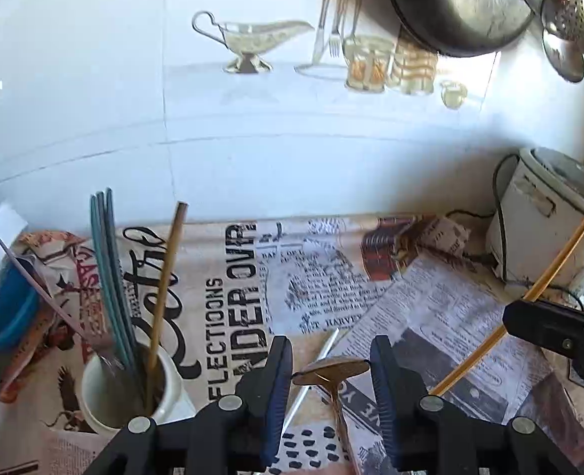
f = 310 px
Question: Is the brown chopstick at pixel 164,286 more in the foreground than point 368,313? Reply YES or NO.
Answer: YES

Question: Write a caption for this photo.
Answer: A robot gripper handles a slender utensil on a print-covered kitchen counter.

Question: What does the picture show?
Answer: A black gripper holds a thin brown utensil over a newspaper-patterned kitchen counter, with a white cup of sticks on the left and a white appliance on the right.

Question: Depth reading at point 437,371, in millimetres?
Answer: around 302 millimeters

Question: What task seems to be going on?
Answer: Moving a thin utensil, perhaps to the cup

Question: Let me know how far beyond the white cup at pixel 132,397 the white rice cooker at pixel 563,226 sits along the viewing direction. (Unit: millimetres)
Answer: around 79 millimeters

